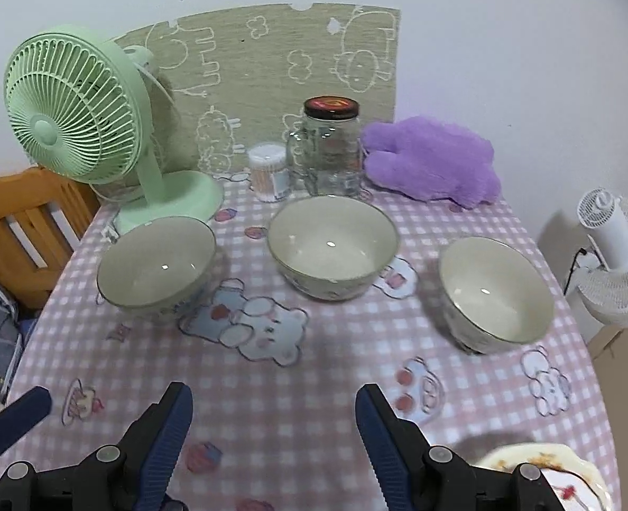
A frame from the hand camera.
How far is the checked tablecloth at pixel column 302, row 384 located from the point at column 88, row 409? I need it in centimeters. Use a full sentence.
The vector from the checked tablecloth at pixel column 302, row 384 to the point at column 88, row 409 has a length of 21.9 cm.
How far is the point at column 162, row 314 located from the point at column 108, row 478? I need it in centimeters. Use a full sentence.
The vector from the point at column 162, row 314 to the point at column 108, row 478 has a length of 23.6 cm.
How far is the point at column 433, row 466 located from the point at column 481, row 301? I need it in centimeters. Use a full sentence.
The vector from the point at column 433, row 466 to the point at column 481, row 301 has a length of 28.3 cm.
